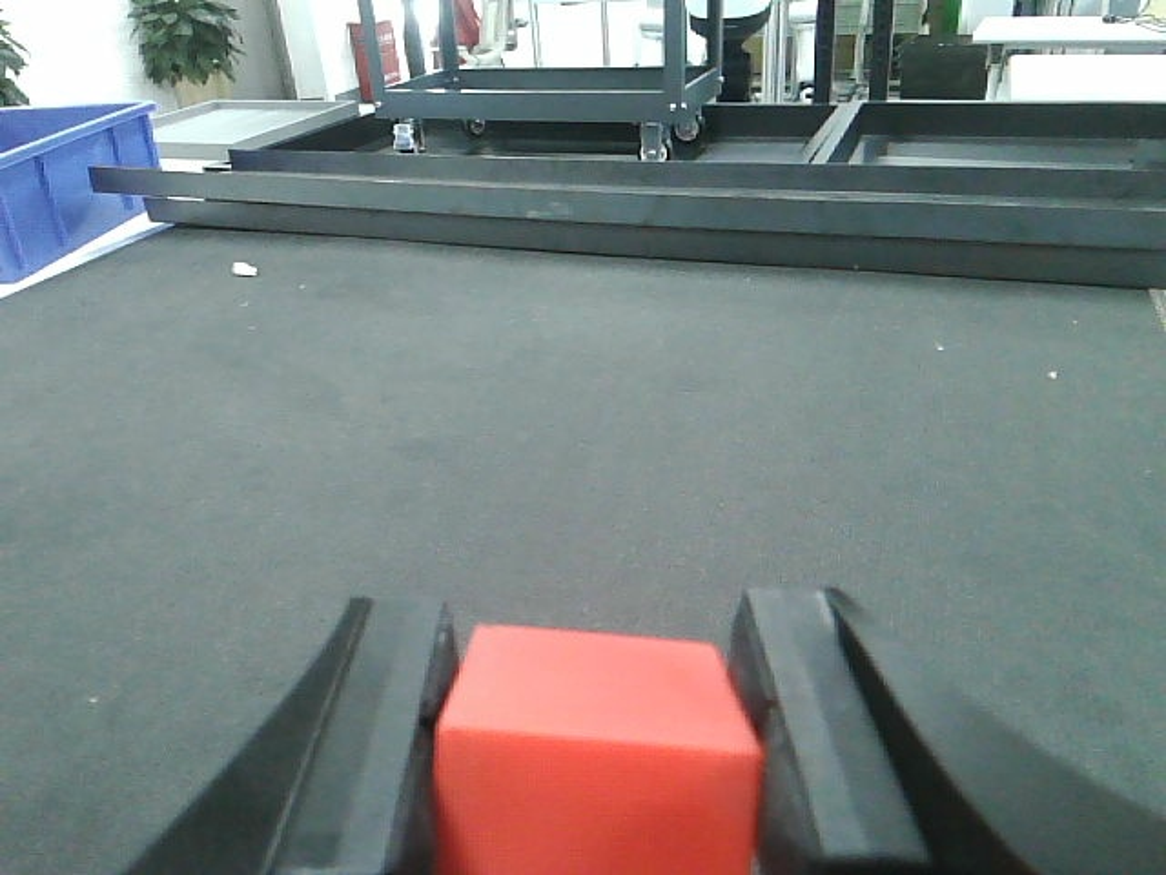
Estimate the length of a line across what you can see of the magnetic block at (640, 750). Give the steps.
True size ~ 3.3 cm
Opposite edges: (434, 750), (762, 750)
Apparent size = 762 - 434 = 328 px
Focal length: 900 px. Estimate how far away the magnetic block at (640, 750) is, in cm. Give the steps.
Distance from the camera = focal length * true size / apparent size = 900 * 3.3 / 328 = 9.1 cm
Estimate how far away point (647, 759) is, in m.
0.092
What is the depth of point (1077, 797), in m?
0.075
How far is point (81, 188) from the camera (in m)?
1.283
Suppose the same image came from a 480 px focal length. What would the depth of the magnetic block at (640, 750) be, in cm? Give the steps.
Distance from the camera = focal length * true size / apparent size = 480 * 3.3 / 328 = 4.8 cm
